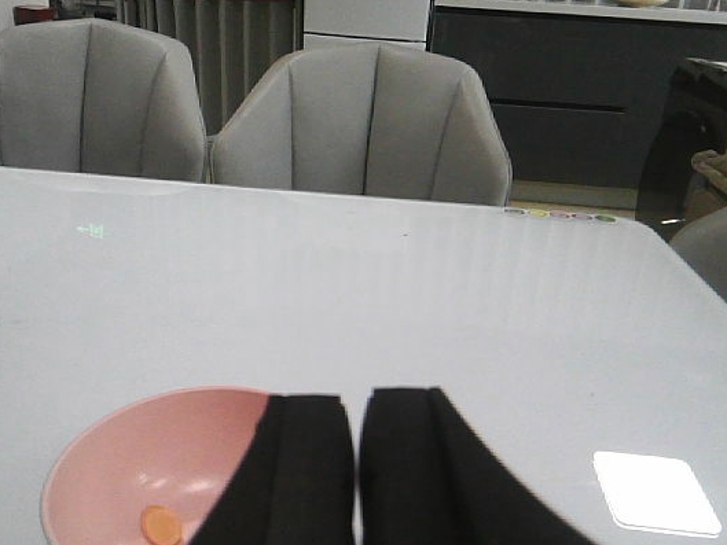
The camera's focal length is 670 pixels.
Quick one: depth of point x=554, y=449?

The depth is 17.1 in.

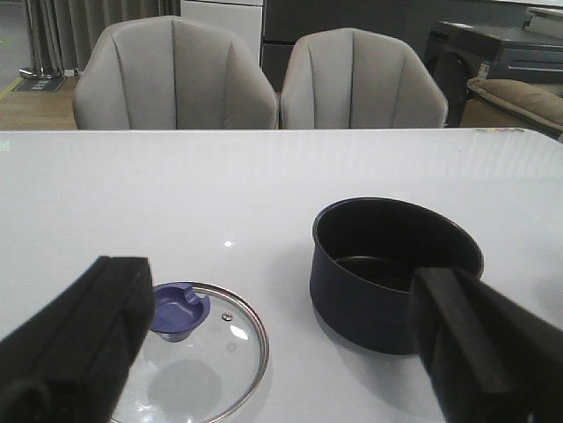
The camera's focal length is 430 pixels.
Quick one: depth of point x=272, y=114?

The depth is 43.6 in.

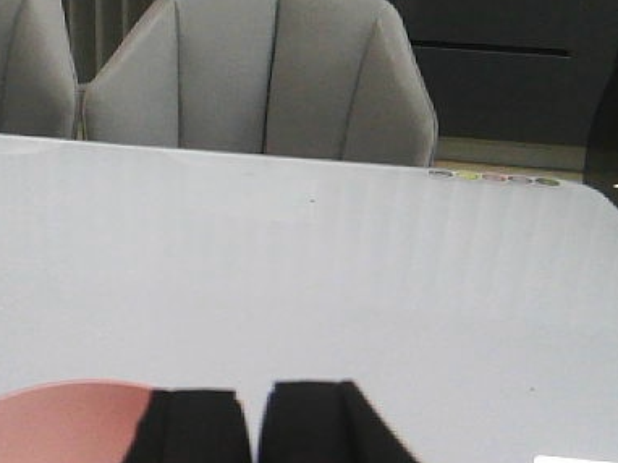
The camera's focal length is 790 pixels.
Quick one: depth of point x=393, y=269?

The depth is 25.2 in.

